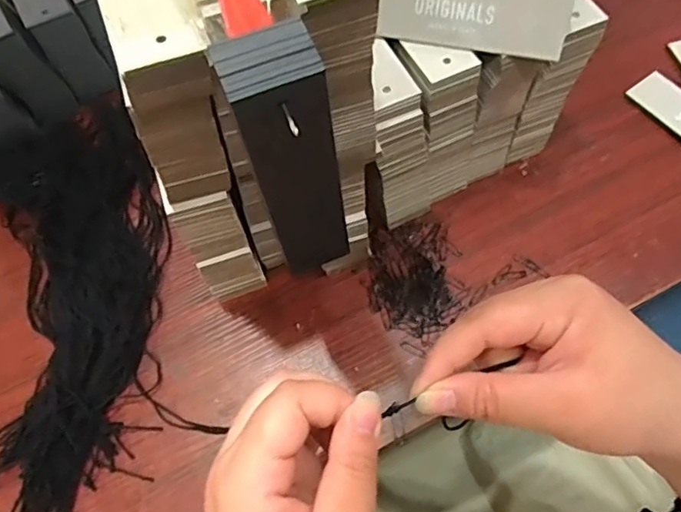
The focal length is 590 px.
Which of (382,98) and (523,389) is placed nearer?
(523,389)

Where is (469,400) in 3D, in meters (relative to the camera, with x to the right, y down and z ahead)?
(0.053, 0.060, 0.240)

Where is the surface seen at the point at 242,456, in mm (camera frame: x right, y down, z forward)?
(-36, 75, 219)

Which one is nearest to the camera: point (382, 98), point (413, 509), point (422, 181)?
point (382, 98)

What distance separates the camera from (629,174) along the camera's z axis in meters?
0.411

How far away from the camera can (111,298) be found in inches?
15.13

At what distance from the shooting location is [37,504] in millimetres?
332

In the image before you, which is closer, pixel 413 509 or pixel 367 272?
pixel 367 272

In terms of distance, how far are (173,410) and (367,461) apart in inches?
6.96

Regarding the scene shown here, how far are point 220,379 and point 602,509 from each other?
0.313m

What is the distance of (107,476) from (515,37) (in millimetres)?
338

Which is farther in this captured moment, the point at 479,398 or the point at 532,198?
the point at 532,198

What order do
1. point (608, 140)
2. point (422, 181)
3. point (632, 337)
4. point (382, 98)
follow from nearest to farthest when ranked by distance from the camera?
point (632, 337), point (382, 98), point (422, 181), point (608, 140)

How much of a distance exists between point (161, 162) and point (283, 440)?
0.138 metres

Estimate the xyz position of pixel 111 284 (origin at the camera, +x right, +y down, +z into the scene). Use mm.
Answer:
(-147, 19, 388)

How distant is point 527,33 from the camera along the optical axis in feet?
1.051

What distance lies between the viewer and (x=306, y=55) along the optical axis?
0.190 meters

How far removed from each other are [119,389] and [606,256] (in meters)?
0.323

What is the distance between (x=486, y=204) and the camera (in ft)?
1.344

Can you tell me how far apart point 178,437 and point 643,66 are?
43.6 centimetres

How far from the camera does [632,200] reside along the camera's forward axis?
15.88 inches

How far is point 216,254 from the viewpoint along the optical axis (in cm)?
34.3

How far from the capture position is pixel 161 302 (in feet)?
1.287
